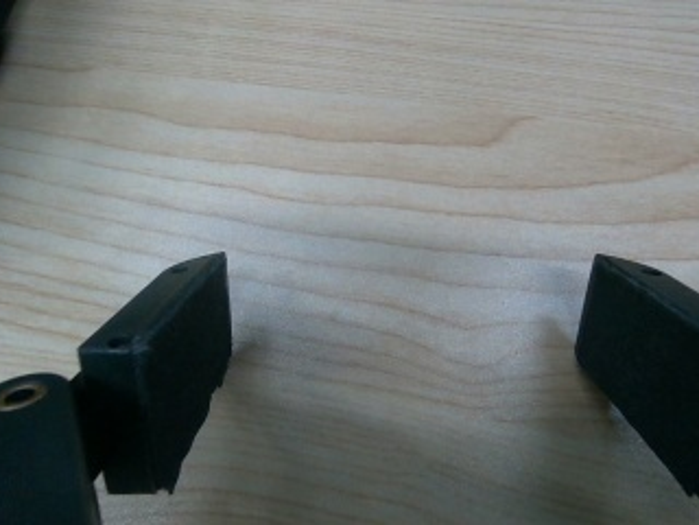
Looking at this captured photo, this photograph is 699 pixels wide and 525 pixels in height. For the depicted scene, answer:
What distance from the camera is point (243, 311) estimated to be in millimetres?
110

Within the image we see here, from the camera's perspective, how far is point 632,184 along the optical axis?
12.2 cm

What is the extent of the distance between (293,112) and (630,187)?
94mm

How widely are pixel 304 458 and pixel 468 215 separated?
0.069 m

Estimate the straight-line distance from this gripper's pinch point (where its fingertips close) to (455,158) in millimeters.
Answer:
42

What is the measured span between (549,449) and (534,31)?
0.128m

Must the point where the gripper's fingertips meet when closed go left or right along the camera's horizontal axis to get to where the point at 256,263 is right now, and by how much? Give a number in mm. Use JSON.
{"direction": "left", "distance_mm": 33}

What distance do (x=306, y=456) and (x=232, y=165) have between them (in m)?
0.078

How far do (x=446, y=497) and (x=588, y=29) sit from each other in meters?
0.147

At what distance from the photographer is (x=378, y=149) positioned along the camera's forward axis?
0.131m

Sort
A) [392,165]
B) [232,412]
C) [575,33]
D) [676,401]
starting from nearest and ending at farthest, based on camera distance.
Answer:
[676,401], [232,412], [392,165], [575,33]

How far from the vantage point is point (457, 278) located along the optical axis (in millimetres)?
111

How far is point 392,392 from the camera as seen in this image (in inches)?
3.93

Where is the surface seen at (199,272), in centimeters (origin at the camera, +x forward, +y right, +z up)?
(8.1, -2.6, -0.2)

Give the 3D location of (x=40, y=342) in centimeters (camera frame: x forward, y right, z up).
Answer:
(10.8, -7.0, -1.8)

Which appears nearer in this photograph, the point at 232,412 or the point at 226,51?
the point at 232,412

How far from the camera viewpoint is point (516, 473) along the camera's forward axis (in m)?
0.092

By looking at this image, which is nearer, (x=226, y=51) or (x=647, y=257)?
(x=647, y=257)

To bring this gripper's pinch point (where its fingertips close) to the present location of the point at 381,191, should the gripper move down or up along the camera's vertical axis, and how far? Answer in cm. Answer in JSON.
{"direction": "up", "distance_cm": 2.5}

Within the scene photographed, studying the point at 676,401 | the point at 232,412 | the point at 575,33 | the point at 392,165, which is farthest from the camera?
the point at 575,33

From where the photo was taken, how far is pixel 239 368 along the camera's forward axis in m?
0.103

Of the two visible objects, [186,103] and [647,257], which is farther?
[186,103]

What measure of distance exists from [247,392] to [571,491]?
0.067 metres

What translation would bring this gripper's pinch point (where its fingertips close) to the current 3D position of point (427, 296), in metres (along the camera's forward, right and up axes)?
(-0.003, 0.007, -0.001)

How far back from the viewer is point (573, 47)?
0.486ft

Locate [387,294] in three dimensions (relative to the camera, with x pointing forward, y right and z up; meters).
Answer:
(0.110, 0.009, -0.007)

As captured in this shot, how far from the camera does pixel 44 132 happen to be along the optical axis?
0.139 m
